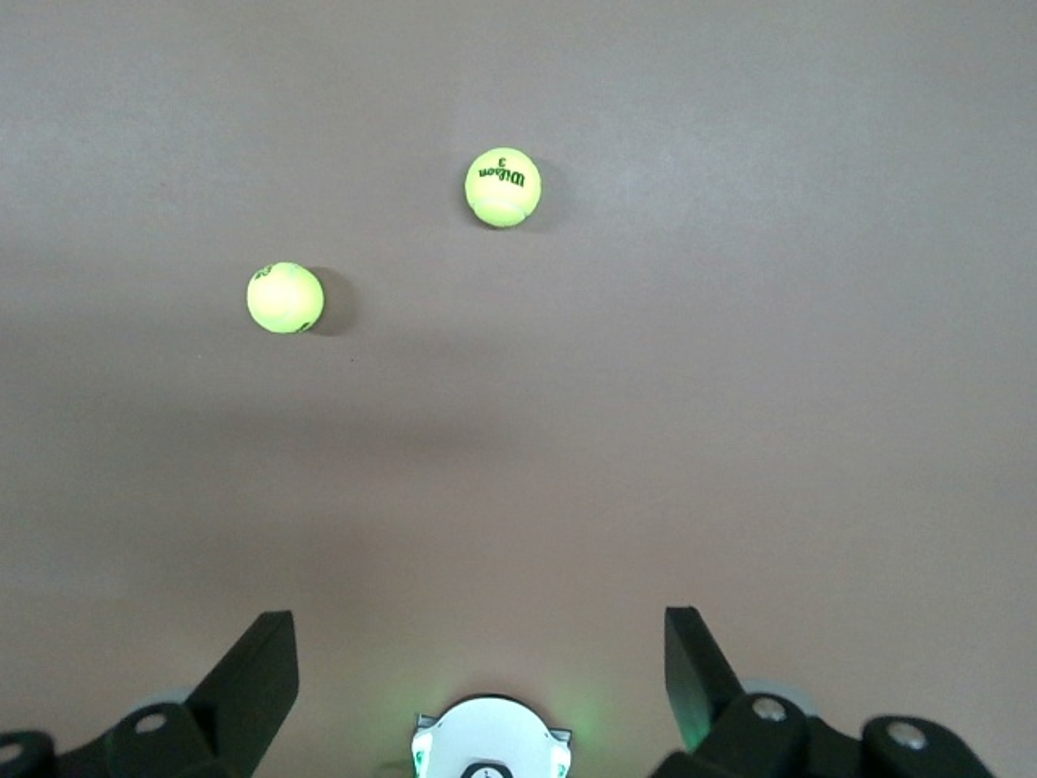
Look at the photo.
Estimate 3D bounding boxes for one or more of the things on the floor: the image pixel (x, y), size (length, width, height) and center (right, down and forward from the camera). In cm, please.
yellow tennis ball: [281, 297]; [6.1, 6.0, 6.5]; [-21.6, -8.8, 59.8] cm

